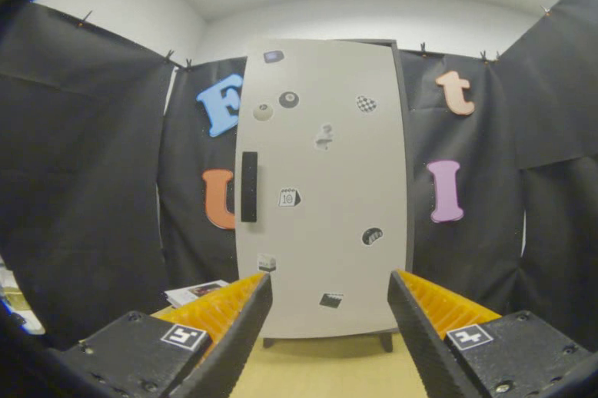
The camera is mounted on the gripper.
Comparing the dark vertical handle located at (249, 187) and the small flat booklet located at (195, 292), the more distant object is the small flat booklet.
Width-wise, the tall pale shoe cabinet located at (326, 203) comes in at three hundred forty-five millimetres.
